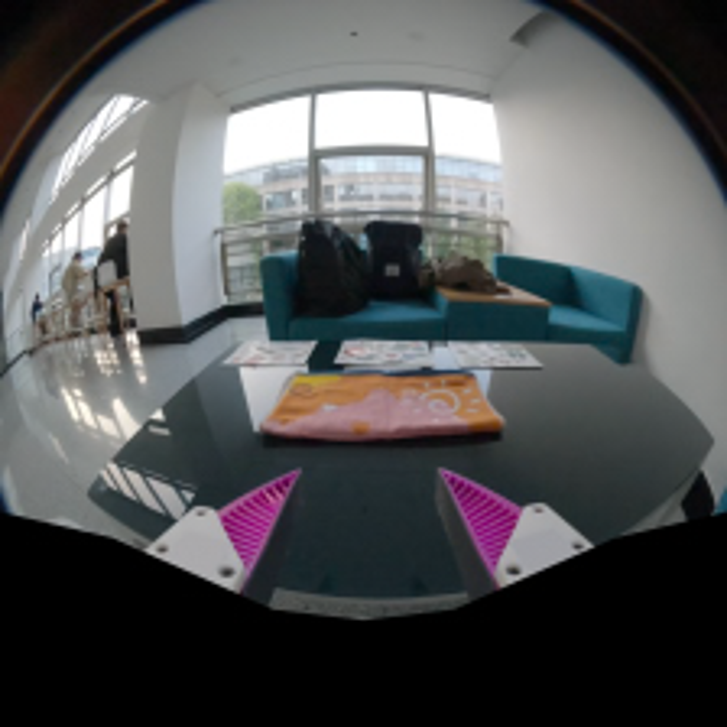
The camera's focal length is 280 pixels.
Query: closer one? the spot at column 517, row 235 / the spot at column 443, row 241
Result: The spot at column 517, row 235
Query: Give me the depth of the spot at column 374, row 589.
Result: 0.18 metres
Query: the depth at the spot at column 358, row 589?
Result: 0.18 metres
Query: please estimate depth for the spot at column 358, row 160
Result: 2.54 metres
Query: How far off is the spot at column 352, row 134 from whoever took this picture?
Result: 2.39 metres
